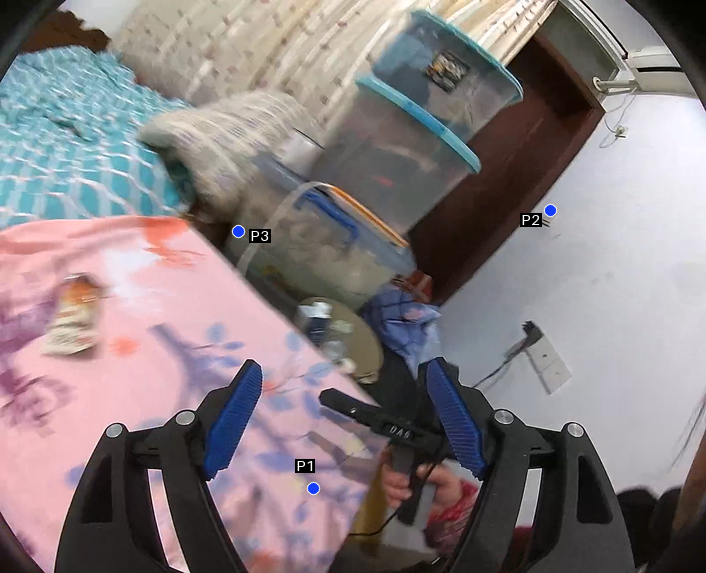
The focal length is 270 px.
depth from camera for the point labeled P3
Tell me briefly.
Maybe 0.655 meters.
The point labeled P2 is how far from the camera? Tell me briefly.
0.968 meters.
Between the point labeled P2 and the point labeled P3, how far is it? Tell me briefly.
About 1.306 meters.
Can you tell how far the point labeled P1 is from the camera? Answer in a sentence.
The point labeled P1 sits about 0.266 meters away.
